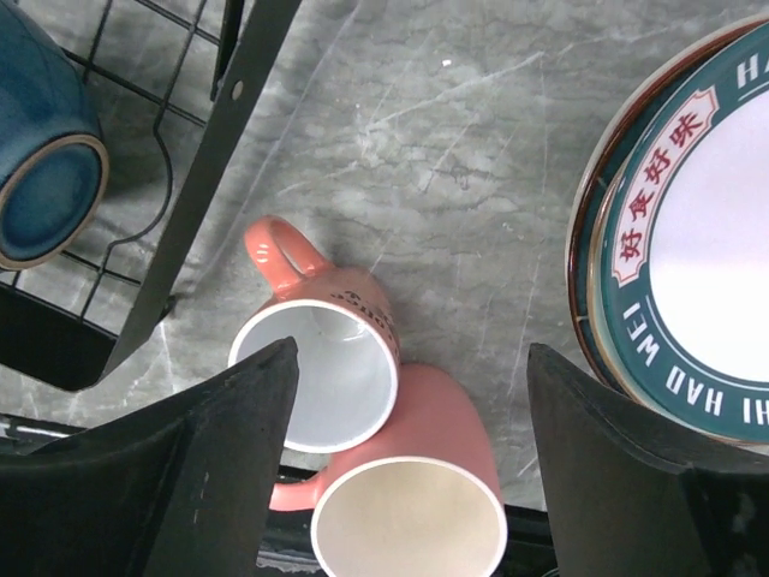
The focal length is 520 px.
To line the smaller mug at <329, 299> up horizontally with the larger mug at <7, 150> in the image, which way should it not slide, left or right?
right
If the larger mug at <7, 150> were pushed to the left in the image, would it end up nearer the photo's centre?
no
